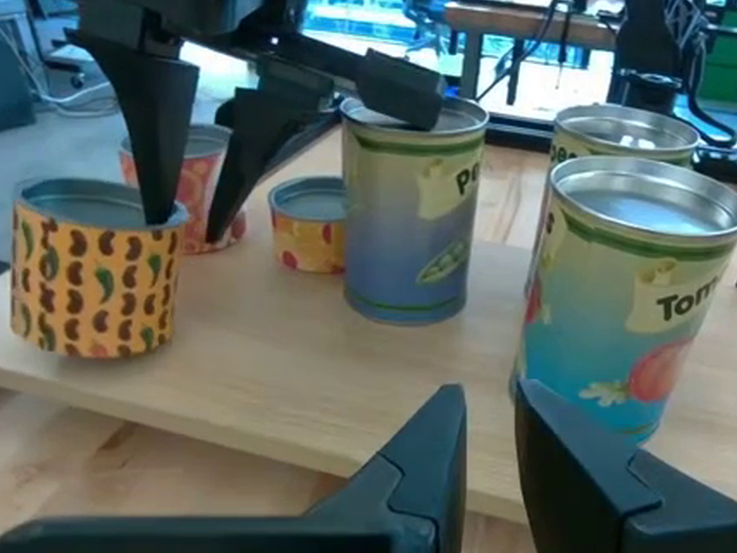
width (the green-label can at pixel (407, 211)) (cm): 6.2
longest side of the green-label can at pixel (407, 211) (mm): 95
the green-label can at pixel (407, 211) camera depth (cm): 25.3
